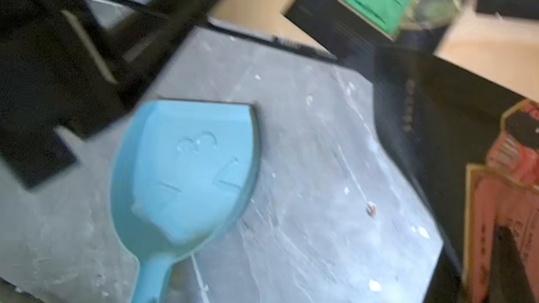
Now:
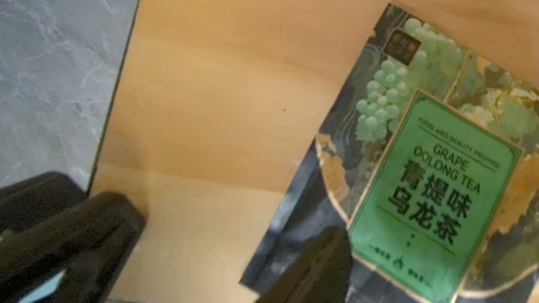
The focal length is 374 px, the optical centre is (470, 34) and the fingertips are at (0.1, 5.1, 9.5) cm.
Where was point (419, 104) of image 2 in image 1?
out of view
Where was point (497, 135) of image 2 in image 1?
out of view
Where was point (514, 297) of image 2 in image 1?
[437, 35]
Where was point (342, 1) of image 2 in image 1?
out of view
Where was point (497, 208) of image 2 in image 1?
out of view
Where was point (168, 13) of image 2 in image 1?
out of view
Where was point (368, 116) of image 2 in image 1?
out of view
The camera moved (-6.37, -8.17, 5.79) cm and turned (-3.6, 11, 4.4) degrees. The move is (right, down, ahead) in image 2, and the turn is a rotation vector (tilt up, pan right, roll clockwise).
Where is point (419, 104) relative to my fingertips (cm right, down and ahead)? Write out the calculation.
Match in image 1: out of view, so can't triangulate
Estimated depth ≈ 12.1 cm
Right of the camera ≈ -1.6 cm
Down from the camera ≈ 2.1 cm
Offset = (right, down, depth) - fingertips = (-1.6, 2.1, 12.1) - (0.1, 5.1, 9.5) = (-1.7, -3.0, 2.6) cm
Would closing now pinch that exact spot? no
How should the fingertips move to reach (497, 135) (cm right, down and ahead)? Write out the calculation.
Match in image 1: out of view, so can't triangulate
Estimated depth ≈ 12.1 cm
Right of the camera ≈ 0.9 cm
Down from the camera ≈ 3.1 cm
Offset = (right, down, depth) - fingertips = (0.9, 3.1, 12.1) - (0.1, 5.1, 9.5) = (0.8, -2.0, 2.6) cm
Would closing now pinch that exact spot? no
